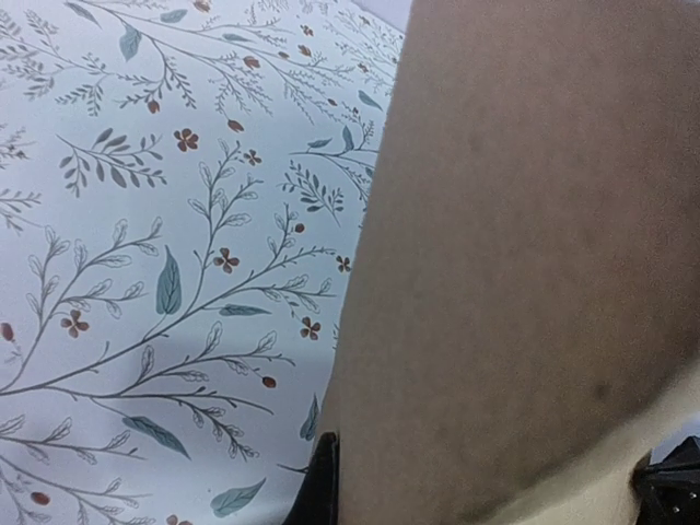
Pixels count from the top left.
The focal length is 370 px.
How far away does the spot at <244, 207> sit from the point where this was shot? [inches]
8.5in
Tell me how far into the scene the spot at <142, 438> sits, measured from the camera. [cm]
13.5cm
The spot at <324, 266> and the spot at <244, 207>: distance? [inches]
2.5in
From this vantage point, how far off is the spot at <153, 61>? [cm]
20.5cm
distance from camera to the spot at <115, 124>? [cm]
17.5cm
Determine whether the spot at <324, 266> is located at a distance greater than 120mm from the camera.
yes
